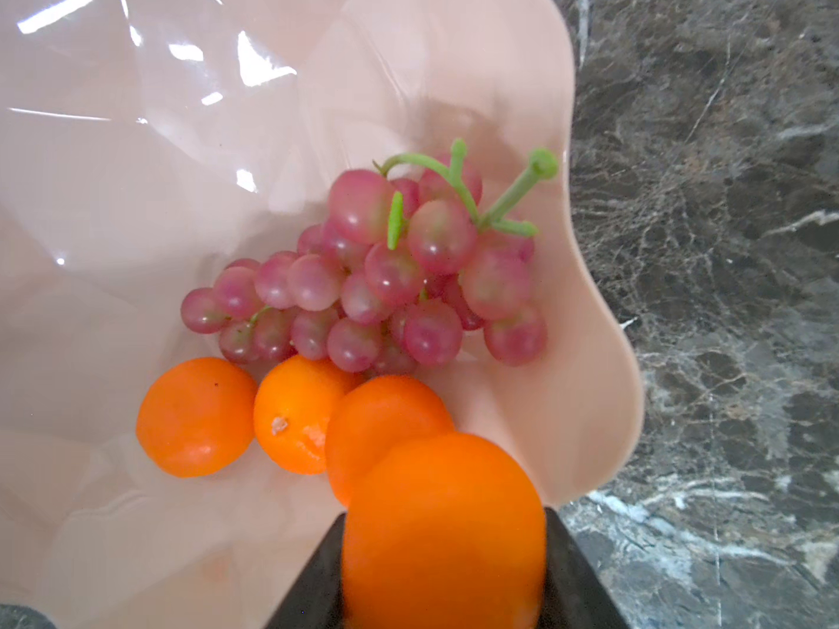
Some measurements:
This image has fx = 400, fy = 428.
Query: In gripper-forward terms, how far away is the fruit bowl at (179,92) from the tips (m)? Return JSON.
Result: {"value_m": 0.11}
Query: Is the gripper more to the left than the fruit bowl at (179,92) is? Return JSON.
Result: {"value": false}
